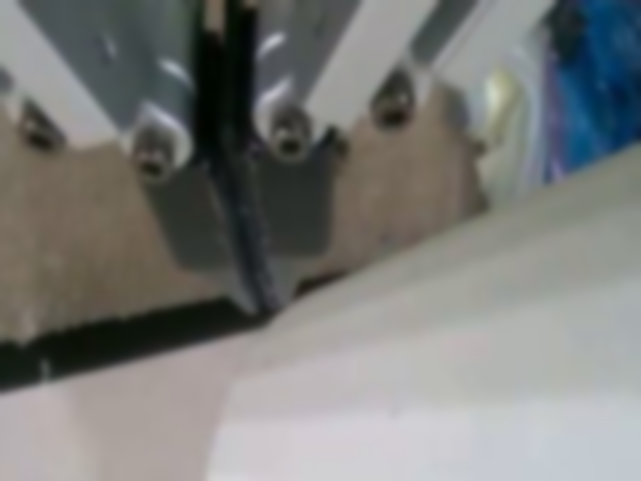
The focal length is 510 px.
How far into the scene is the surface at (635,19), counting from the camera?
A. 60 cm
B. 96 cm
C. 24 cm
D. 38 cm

A

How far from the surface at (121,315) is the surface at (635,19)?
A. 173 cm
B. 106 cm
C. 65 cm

C

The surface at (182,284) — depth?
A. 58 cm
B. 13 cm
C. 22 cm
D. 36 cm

A

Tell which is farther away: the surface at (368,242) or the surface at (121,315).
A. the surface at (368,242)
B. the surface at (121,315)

A

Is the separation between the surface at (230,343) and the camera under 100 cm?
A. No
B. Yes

B

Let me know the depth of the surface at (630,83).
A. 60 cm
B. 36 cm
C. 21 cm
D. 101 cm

A

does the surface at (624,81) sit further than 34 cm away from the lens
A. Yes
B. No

A

